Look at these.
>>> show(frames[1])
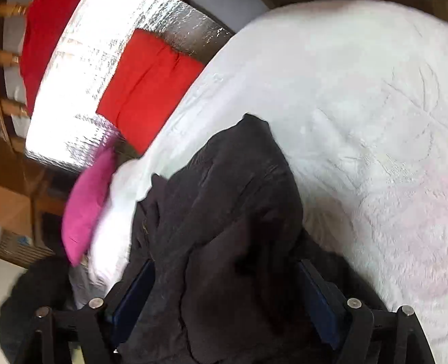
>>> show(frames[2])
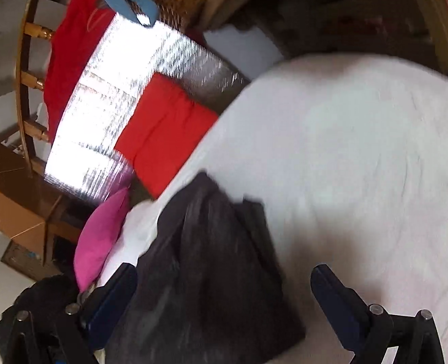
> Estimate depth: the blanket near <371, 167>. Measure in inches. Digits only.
6.9
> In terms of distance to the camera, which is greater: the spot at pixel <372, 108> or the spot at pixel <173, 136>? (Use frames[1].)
spot at pixel <173, 136>
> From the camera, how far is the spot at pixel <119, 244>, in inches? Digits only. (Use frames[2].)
26.0
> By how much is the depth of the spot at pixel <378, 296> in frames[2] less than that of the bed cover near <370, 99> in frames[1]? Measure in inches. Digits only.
1.7
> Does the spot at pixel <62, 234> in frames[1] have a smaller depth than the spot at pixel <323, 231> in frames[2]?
no
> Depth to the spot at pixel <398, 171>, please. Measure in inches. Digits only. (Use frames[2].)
5.8
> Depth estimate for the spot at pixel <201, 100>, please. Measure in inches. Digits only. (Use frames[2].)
35.3
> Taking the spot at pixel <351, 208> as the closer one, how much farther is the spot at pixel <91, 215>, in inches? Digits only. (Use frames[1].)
17.2
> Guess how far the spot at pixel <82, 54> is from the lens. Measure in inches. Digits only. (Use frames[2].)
25.1
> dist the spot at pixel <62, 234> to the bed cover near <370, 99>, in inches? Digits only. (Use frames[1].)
39.5
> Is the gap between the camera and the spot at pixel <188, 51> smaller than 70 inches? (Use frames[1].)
yes
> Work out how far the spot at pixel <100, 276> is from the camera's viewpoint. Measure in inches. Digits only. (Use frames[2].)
28.1
